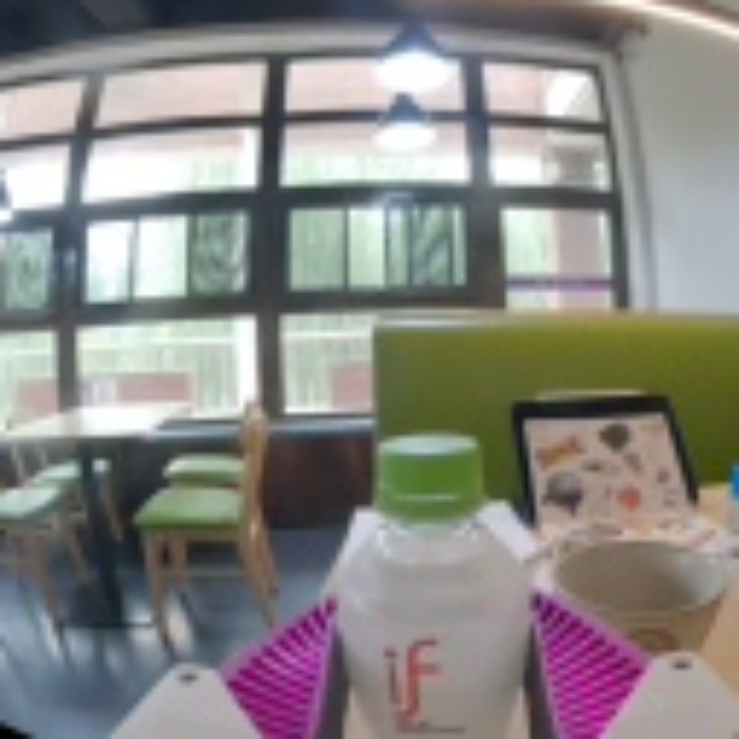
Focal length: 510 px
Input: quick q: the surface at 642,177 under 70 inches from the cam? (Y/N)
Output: N.
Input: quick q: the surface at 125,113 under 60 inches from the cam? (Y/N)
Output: N.
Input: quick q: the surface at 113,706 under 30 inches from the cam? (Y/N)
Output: N.
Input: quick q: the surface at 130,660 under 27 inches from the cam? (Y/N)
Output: N.
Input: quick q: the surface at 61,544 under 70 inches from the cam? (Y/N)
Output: N.
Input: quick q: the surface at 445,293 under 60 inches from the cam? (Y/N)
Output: N.
